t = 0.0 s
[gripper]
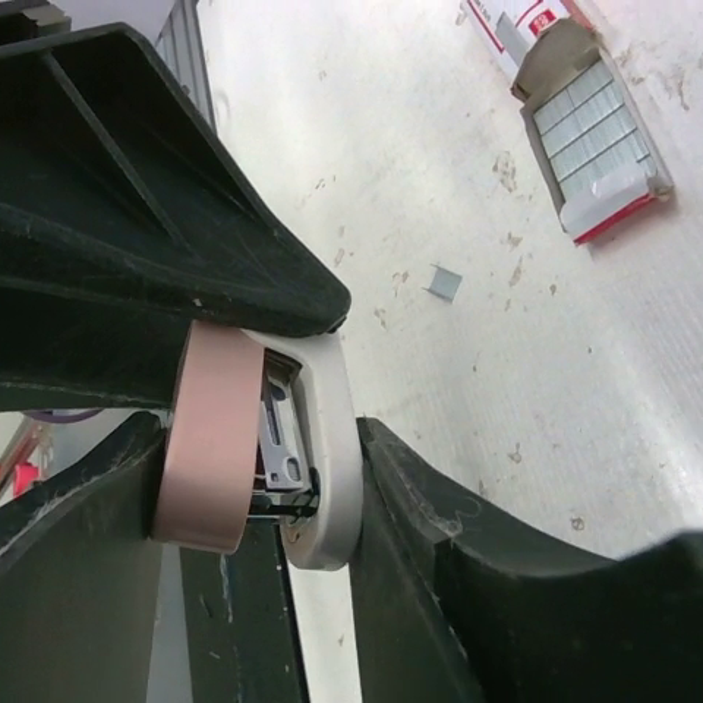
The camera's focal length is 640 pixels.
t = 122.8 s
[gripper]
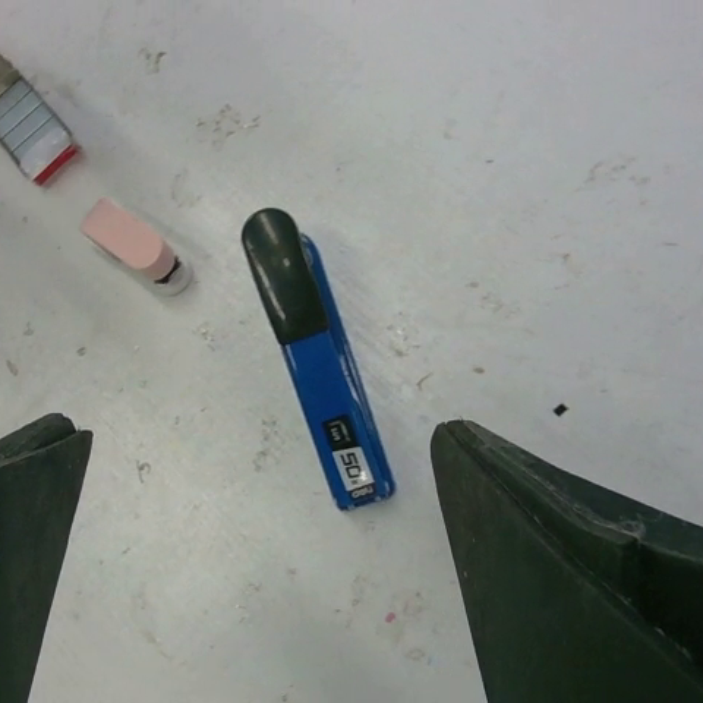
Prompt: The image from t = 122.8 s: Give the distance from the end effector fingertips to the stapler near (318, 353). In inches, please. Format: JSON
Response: {"answer_in": 6}

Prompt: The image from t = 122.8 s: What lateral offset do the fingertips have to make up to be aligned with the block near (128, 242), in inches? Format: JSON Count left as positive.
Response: {"left_in": 3}

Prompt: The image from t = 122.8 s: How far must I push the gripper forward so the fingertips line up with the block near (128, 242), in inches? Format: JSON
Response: {"answer_in": 7}

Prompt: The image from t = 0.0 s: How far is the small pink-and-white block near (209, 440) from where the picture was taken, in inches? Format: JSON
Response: {"answer_in": 4}

